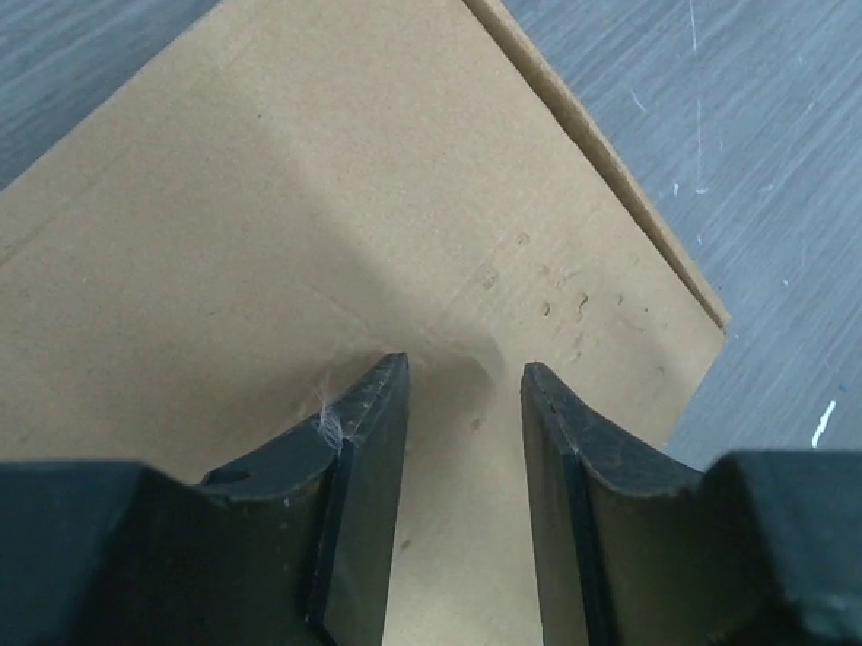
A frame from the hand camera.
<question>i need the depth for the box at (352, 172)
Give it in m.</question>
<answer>0.142 meters</answer>
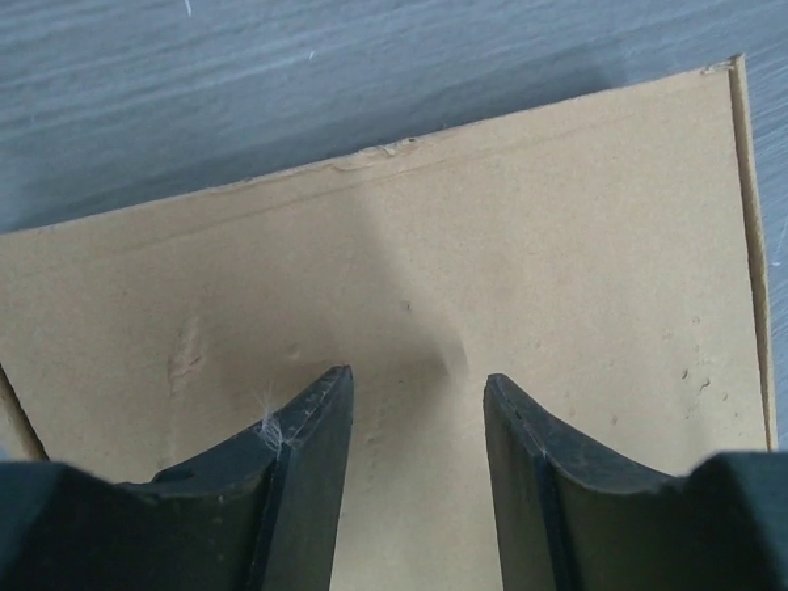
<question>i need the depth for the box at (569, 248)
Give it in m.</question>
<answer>0.175 meters</answer>
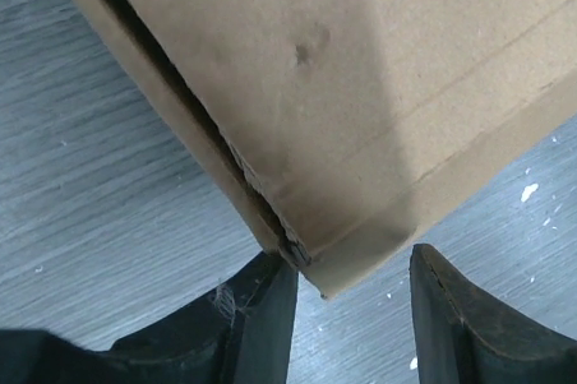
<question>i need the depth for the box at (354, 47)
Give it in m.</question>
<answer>0.114 meters</answer>
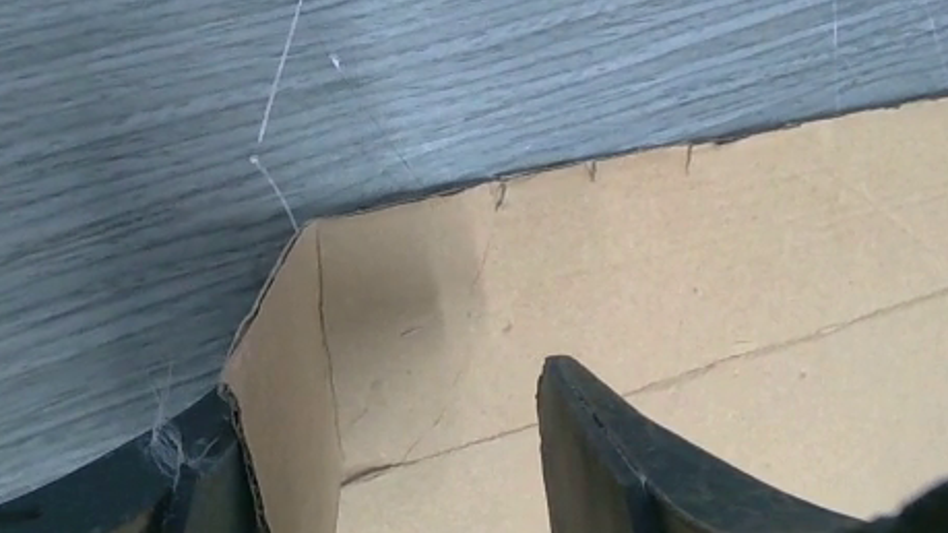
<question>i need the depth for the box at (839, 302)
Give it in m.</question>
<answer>0.222 meters</answer>
